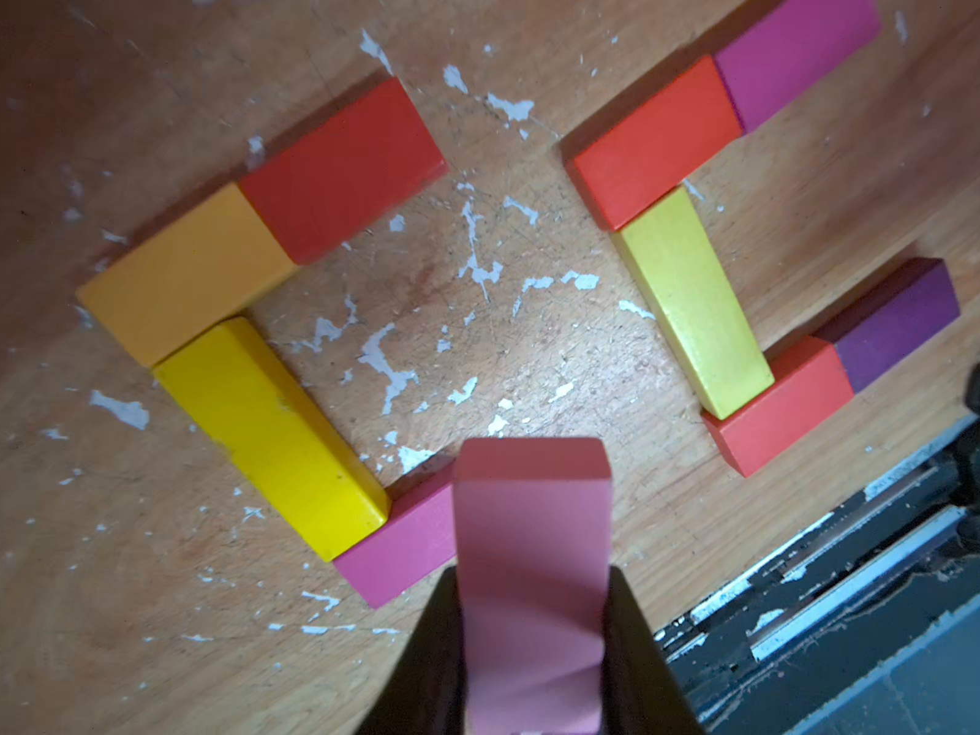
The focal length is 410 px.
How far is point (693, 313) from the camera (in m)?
0.163
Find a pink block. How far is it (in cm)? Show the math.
Location: (531, 498)
Edges: (459, 586), (607, 586)
Size in pixels = 607 - 459 = 148 px
Actual size ≈ 2.8 cm
Depth = focal length * actual size / size in pixels = 410 * 2.8 / 148 = 7.8 cm
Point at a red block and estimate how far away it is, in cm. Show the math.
Location: (368, 159)
Edges: (268, 227), (422, 121)
Size in pixels = sqrt((422 - 268)^2 + (227 - 121)^2) = 187 px
Actual size ≈ 5.9 cm
Depth = focal length * actual size / size in pixels = 410 * 5.9 / 187 = 12.9 cm
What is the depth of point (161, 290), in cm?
13.2
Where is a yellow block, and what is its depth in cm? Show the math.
Location: (225, 376)
Edges: (195, 340), (358, 541)
Size in pixels = sqrt((358 - 195)^2 + (541 - 340)^2) = 259 px
Actual size ≈ 8.9 cm
Depth = focal length * actual size / size in pixels = 410 * 8.9 / 259 = 14.1 cm
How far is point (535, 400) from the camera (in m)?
0.176
